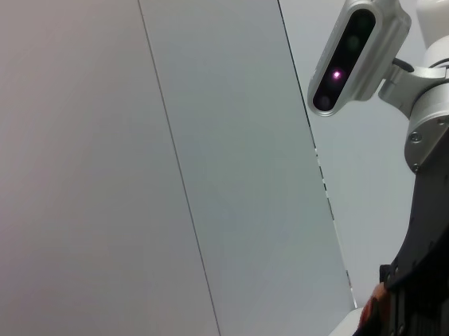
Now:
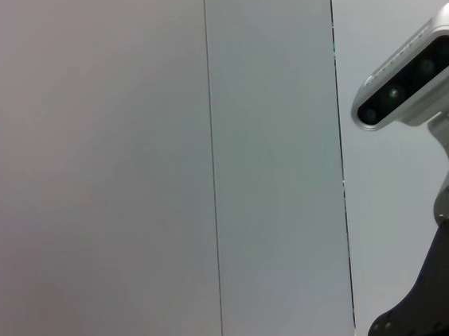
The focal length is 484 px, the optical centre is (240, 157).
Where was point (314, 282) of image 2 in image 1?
[304, 255]
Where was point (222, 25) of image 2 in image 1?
[164, 20]
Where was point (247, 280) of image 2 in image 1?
[236, 266]
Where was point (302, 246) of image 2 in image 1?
[285, 223]
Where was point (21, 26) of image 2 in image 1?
out of view
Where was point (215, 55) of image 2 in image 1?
[162, 51]
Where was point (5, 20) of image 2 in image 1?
out of view
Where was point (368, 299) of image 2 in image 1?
[360, 261]
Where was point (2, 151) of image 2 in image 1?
out of view
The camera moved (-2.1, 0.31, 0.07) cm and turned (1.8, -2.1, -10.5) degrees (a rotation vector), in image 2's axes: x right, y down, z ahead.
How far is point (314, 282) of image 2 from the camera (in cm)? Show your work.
Match in image 1: (304, 255)
Lens distortion: small
With the camera's turn undone = (304, 255) rotated by (-1.8, 2.1, 10.5) degrees = (302, 283)
Disparity in x = 302 - 314 = -12 px
Pixels from centre = 302 - 240 = 62 px
Depth = (focal length * move right - pixels from centre * move ahead) / disparity = (484 * (-2.1) - 62 * 0.07) / (-12) = (-1016.4 - 4.34) / (-12) = -1020.74 / (-12) = 85.1 cm
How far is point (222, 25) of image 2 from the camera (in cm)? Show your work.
Match in image 1: (164, 20)
Lens distortion: small
With the camera's turn undone = (164, 20) rotated by (-1.8, 2.1, 10.5) degrees = (207, 27)
Disparity in x = 207 - 222 = -15 px
Pixels from centre = 207 - 240 = -33 px
Depth = (focal length * move right - pixels from centre * move ahead) / disparity = (484 * (-2.1) - (-33) * 0.07) / (-15) = (-1016.4 - (-2.31)) / (-15) = -1014.09 / (-15) = 67.6 cm
